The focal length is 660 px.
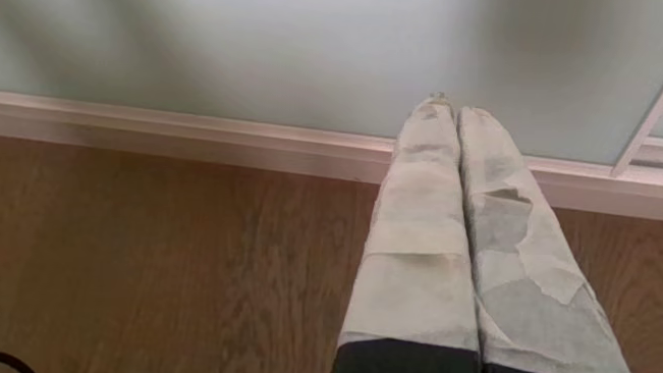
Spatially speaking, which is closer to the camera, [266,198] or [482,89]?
[482,89]

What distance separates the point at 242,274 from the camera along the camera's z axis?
0.74 m

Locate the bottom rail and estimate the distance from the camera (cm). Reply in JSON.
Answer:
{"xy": [144, 122], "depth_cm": 76.4}

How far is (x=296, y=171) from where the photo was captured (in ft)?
2.57

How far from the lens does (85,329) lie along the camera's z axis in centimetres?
73.5

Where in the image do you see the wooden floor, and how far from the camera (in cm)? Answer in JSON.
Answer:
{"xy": [144, 250], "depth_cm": 76.6}

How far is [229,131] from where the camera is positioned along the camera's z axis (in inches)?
29.33

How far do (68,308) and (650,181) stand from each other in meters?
0.64

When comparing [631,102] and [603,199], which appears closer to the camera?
[631,102]

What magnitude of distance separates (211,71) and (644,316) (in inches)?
21.35

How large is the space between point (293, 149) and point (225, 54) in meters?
0.16

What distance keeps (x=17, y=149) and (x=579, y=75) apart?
662 millimetres

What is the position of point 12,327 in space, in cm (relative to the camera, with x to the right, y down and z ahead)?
(-34.1, 15.0, 74.3)

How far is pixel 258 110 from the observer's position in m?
0.71

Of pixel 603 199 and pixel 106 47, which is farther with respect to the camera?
pixel 603 199

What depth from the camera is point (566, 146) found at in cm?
65.3

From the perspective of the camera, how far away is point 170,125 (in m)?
0.76

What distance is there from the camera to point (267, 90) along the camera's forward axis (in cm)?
66.5

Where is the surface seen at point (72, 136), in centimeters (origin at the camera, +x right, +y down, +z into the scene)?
(-30.7, -6.2, 81.2)
